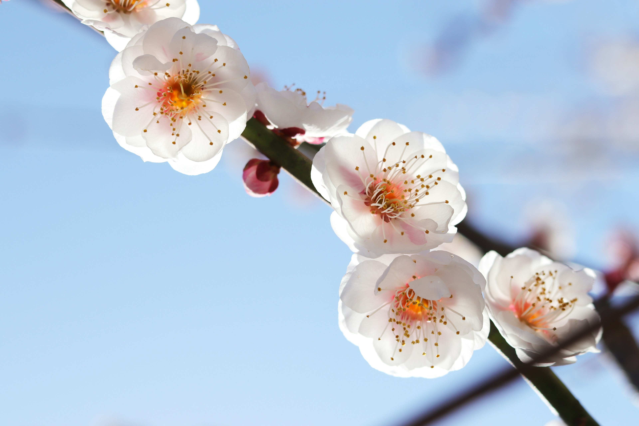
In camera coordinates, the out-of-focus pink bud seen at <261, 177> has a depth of 11.2 centimeters.
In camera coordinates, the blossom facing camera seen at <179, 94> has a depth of 11.1 centimeters.
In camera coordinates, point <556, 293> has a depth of 12.3 centimeters.
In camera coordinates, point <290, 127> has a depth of 10.8 centimeters.
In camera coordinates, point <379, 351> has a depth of 10.5 centimeters.
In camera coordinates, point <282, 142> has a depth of 10.9 centimeters.
